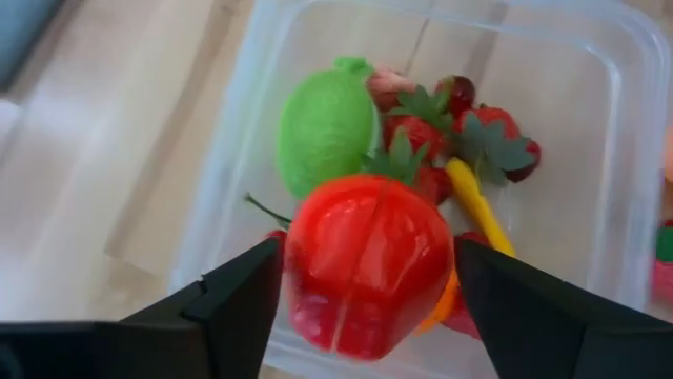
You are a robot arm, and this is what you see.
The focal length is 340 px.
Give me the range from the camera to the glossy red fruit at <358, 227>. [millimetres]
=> Approx. 97mm.
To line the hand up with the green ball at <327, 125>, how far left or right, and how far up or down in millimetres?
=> Left: 16mm, then up: 32mm.
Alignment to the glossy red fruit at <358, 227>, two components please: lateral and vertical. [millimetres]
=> Left: 5mm, then up: 13mm.
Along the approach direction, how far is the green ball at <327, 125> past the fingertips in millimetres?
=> Approx. 58mm.
